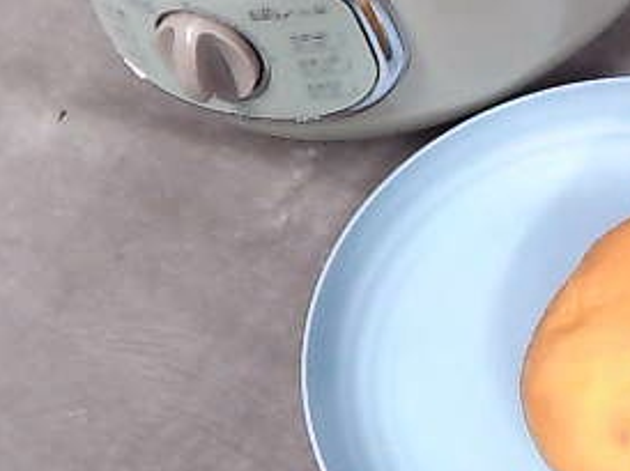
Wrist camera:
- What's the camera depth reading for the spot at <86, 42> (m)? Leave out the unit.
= 0.501
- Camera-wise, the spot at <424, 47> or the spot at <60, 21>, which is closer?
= spot at <424, 47>
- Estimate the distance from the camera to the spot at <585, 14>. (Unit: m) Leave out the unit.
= 0.377
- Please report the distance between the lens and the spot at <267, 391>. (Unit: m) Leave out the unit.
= 0.389
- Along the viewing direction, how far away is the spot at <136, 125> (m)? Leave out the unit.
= 0.469
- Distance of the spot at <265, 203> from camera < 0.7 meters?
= Yes
